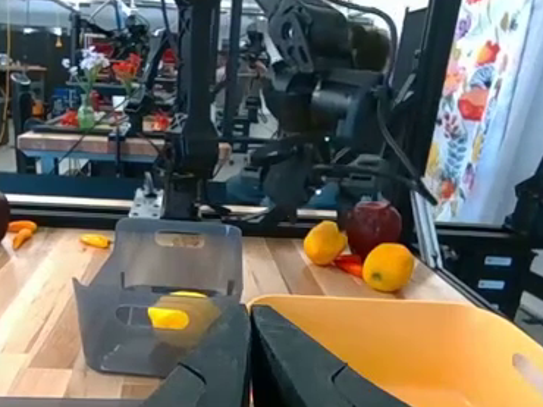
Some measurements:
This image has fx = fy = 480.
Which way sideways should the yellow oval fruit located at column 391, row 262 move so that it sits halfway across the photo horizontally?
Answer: left
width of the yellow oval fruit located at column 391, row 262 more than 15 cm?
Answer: No.
